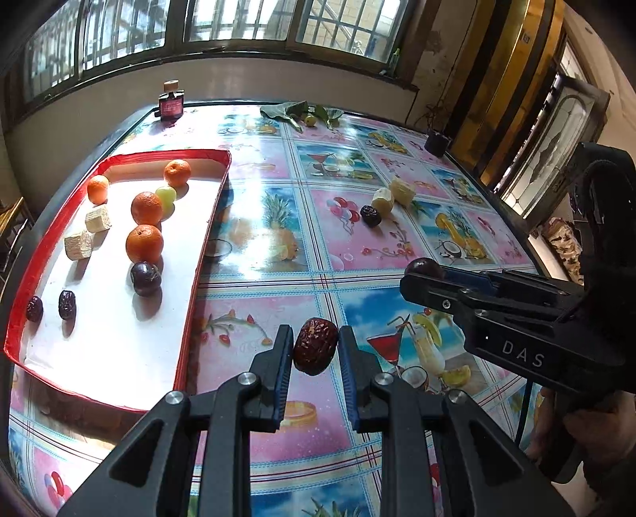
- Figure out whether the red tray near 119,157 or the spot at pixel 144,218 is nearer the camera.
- I'd say the spot at pixel 144,218.
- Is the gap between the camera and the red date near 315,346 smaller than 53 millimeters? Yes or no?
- no
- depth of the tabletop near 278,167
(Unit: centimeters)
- Somewhere near 32.2 centimeters.
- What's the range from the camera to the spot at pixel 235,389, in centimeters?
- Estimated at 7.1 centimeters.
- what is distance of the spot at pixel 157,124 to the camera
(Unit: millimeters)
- That's 377 millimeters.
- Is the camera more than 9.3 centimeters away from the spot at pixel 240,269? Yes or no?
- yes
